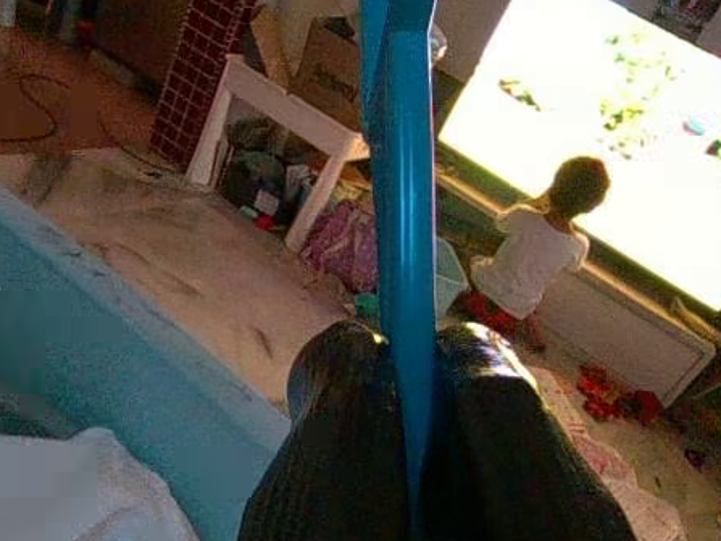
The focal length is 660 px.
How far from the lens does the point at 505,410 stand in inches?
2.70

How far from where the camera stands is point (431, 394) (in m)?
0.079

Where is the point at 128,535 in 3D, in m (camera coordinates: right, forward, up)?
(-0.095, 0.258, -0.109)

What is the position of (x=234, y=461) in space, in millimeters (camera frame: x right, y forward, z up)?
(-68, 345, -104)

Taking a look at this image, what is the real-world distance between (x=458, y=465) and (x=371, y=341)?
0.068ft

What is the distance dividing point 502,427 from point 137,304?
31.5cm

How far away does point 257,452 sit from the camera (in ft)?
1.119

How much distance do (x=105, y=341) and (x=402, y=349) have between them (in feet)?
0.993

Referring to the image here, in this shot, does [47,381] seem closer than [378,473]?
No

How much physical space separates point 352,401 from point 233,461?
11.66 inches

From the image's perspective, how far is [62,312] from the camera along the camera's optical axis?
34.9 cm

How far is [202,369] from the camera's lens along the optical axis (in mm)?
342

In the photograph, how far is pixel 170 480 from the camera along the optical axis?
35.3 cm

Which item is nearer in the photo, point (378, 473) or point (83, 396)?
point (378, 473)

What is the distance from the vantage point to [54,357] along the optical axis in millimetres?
354

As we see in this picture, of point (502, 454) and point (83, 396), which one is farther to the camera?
point (83, 396)

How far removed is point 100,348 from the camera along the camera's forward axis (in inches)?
13.67
